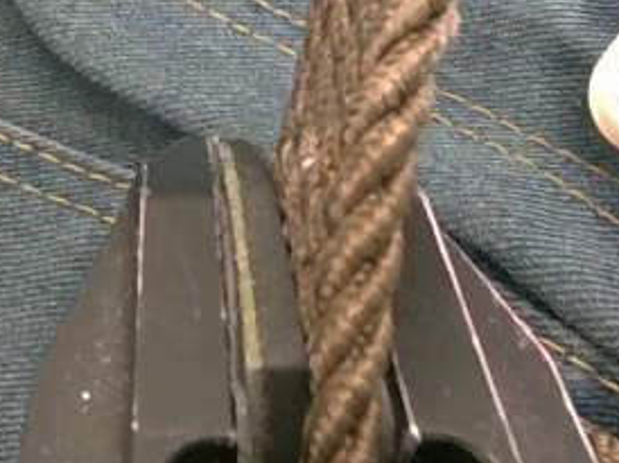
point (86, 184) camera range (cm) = 10.8
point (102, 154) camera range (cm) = 11.0
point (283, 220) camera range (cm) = 7.0
